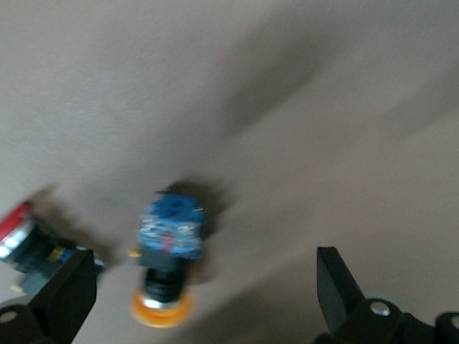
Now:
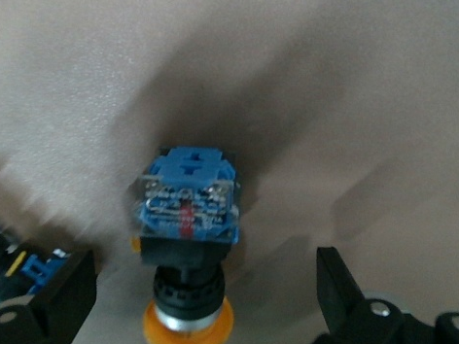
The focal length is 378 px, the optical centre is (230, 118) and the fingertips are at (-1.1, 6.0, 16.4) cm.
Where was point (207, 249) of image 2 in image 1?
[179, 261]
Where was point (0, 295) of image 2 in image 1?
[47, 273]
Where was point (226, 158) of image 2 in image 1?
[199, 205]
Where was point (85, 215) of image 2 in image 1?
[104, 228]
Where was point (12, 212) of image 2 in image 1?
[56, 219]
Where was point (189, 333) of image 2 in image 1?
[164, 310]
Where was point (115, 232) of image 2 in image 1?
[122, 242]
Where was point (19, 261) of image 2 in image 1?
[60, 254]
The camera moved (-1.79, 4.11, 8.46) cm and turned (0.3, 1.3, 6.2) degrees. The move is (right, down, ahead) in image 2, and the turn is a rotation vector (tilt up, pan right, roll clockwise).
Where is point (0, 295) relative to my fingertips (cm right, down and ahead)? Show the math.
Same point in image 1: (47, 273)
Lens distortion: small
With the camera's turn undone = (47, 273) rotated by (-0.3, -1.3, -6.2) degrees = (54, 297)
Parallax in x = 54 - 0 = 54 px
Pixels from centre = 54 - 230 = -176 px
Depth = (focal length * move right - pixels from centre * move ahead) / parallax = (378 * (-1.79) - (-176) * 8.46) / 54 = (-676.62 - (-1488.96)) / 54 = 812.34 / 54 = 15.0 cm
Right of the camera ~ -9.2 cm
Down from the camera ~ 7.2 cm
From the fingertips = (right, down, depth) - fingertips = (-9.2, 7.2, 15.0) - (-1.1, 6.0, 16.4) = (-8.1, 1.2, -1.4) cm
Would the fingertips close on that exact spot? no
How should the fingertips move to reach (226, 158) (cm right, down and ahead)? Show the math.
Same point in image 1: (199, 205)
Lens distortion: small
With the camera's turn undone = (199, 205) rotated by (-0.3, -1.3, -6.2) degrees = (200, 211)
Parallax in y = 211 - 158 = 53 px
Pixels from centre = 211 - 118 = 93 px
Depth = (focal length * move down - pixels from centre * move ahead) / parallax = (378 * 4.11 - 93 * 8.46) / 53 = (1553.58 - 786.78) / 53 = 766.8 / 53 = 14.5 cm
Right of the camera = (x - centre x) * depth / focal length = (226 - 230) * 14.5 / 378 = -0.2 cm
Down from the camera = (y - centre y) * depth / focal length = (158 - 118) * 14.5 / 378 = 1.5 cm
From the fingertips = (right, down, depth) - fingertips = (-0.2, 1.5, 14.5) - (-1.1, 6.0, 16.4) = (0.9, -4.5, -1.9) cm
Would the fingertips close on that exact spot? no
